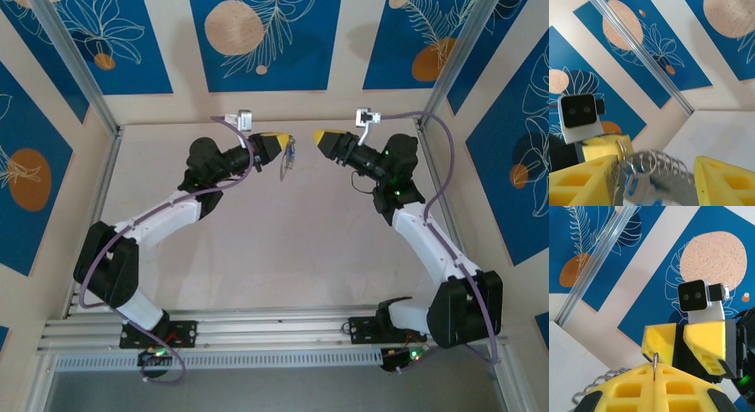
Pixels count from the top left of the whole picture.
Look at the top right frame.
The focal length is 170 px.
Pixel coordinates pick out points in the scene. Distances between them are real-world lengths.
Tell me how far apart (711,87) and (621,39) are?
19.27 inches

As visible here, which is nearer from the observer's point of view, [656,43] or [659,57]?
[656,43]

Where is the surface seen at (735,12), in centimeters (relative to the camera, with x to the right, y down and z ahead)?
(21.3, -23.0, 42.0)

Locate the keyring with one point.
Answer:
(641, 183)

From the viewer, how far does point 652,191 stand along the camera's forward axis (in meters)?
0.146

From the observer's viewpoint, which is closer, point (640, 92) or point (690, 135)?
point (690, 135)

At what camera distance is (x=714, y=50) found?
0.555 meters

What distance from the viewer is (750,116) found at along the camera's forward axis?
0.596m

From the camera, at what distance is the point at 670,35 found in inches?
25.52

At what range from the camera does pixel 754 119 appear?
570 millimetres

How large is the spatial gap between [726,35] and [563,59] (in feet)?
2.122

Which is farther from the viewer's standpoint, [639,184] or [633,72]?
[633,72]

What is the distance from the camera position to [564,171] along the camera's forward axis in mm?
72

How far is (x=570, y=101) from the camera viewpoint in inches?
8.28

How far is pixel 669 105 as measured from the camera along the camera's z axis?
0.929m

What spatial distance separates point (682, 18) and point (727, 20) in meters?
0.155

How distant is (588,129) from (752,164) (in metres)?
0.449

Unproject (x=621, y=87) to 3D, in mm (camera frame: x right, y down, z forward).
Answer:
(-147, -76, 826)
